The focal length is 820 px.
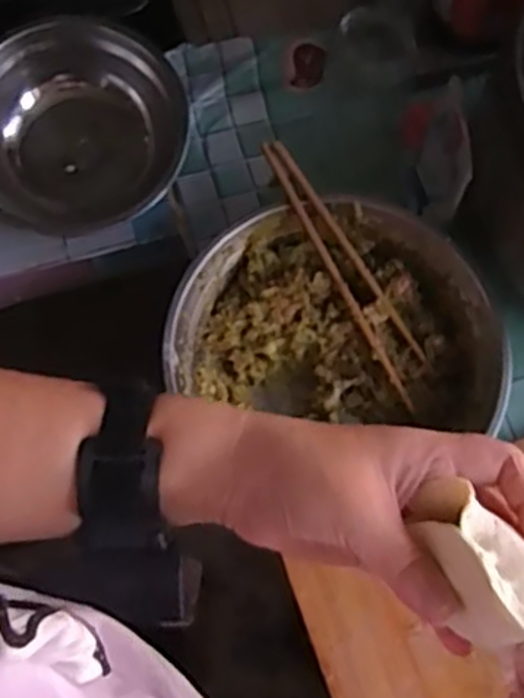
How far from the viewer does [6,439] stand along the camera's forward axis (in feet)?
1.193

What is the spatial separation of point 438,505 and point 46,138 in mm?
552

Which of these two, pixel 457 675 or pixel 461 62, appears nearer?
pixel 457 675

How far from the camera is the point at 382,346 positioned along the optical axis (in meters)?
0.636

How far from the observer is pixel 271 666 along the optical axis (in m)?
1.382

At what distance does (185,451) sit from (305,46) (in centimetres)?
53.8

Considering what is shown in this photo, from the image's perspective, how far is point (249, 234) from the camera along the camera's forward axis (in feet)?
2.113

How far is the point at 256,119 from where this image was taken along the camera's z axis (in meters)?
0.770

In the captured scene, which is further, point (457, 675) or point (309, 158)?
point (309, 158)

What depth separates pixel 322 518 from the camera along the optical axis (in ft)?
1.155

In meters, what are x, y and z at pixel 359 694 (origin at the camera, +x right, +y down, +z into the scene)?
(0.069, 0.239, 0.588)

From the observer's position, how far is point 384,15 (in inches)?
23.90

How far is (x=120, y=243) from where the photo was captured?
0.720 m

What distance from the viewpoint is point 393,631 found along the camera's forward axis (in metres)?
0.591

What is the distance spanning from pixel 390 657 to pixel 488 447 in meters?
0.280

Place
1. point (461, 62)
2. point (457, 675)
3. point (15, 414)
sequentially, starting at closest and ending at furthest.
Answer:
point (15, 414) < point (457, 675) < point (461, 62)

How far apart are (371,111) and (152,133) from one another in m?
0.216

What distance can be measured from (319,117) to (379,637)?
0.461m

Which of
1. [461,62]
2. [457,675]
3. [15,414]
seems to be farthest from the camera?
[461,62]

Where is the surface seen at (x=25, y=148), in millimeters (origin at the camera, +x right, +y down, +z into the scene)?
(-221, -189, 757)

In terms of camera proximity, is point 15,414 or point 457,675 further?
point 457,675

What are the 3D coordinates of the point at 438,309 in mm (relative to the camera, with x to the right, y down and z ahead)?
(143, -33, 655)

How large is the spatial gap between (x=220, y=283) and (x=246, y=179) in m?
0.146
